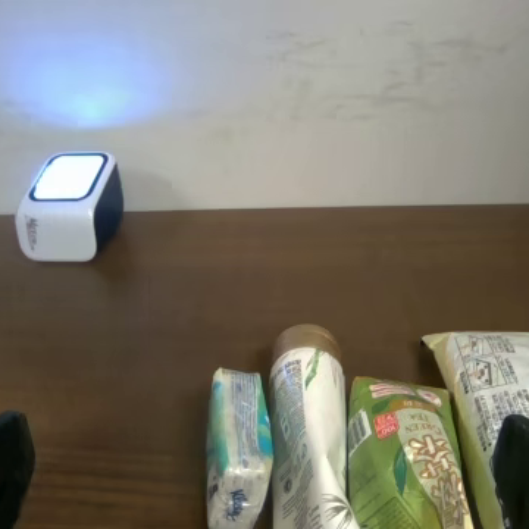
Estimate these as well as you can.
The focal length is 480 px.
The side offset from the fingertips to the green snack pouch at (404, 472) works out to 6.9 centimetres right.
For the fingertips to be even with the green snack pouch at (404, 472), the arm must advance 9.7 centimetres.
